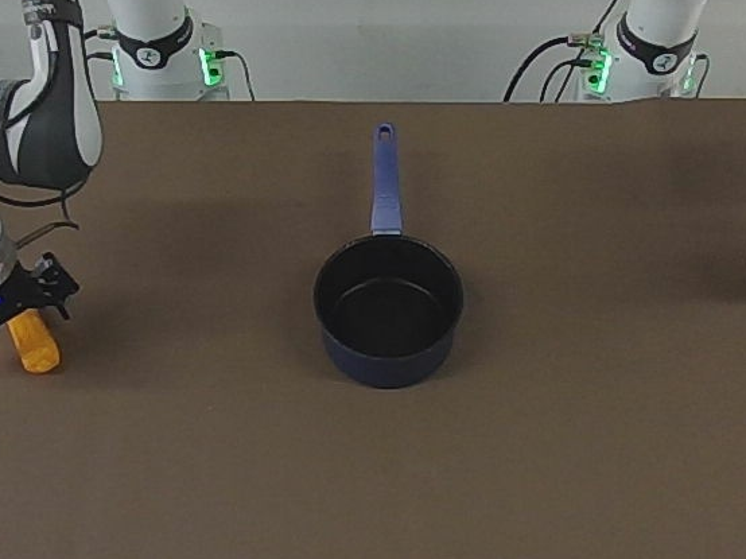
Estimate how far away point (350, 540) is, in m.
0.859
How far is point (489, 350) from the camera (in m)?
0.996
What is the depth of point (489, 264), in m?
1.072
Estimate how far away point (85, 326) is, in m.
1.008
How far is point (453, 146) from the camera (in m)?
1.199
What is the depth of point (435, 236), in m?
1.097
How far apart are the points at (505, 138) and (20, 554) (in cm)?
81.0
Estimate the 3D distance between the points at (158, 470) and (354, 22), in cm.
129.0
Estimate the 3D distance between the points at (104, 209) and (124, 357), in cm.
23.5
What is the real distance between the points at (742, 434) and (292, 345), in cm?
52.6
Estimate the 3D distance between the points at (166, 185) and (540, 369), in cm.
56.4
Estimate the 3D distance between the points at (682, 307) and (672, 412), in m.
0.148
